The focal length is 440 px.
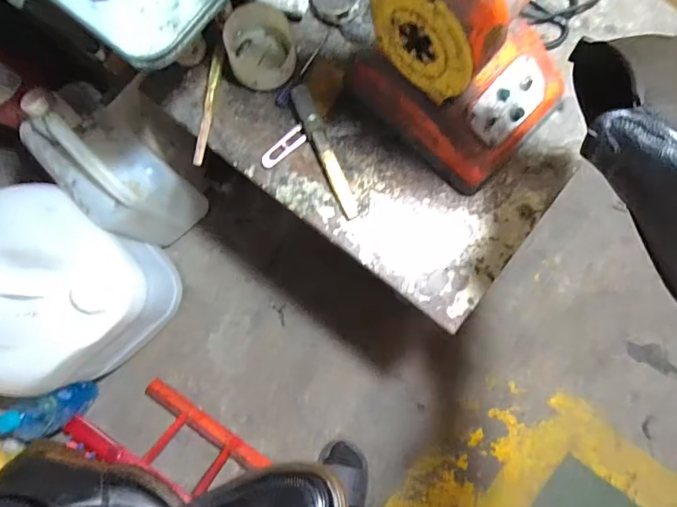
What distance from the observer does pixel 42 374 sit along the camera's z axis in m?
0.638

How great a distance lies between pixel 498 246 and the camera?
584 millimetres

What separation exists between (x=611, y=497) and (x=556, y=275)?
47.1 centimetres

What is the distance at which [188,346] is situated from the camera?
0.952 m

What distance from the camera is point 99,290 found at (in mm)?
682

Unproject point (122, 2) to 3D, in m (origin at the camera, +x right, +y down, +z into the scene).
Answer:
(-0.205, -0.238, 0.418)

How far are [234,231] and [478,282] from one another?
0.553 metres

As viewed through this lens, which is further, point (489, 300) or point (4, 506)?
point (489, 300)

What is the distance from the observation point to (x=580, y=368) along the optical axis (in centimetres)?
94.8

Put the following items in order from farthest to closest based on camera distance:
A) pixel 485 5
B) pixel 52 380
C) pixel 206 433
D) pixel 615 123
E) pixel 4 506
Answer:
pixel 206 433, pixel 52 380, pixel 4 506, pixel 485 5, pixel 615 123

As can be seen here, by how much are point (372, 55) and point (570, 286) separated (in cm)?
71.1

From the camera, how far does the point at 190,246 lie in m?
0.949

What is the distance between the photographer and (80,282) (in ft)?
2.220

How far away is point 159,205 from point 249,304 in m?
0.299

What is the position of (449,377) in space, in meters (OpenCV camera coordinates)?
(0.235, 0.264, 0.934)

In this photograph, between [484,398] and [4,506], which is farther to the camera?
[484,398]

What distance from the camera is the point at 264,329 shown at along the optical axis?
0.951 metres

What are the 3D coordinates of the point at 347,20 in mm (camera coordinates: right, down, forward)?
(12, -318, 601)

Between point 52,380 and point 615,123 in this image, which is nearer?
point 615,123

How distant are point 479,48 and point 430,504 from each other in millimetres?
877

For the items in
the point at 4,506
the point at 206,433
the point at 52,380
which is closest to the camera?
the point at 4,506

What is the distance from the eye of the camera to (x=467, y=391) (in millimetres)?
932

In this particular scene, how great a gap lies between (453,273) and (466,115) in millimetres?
201
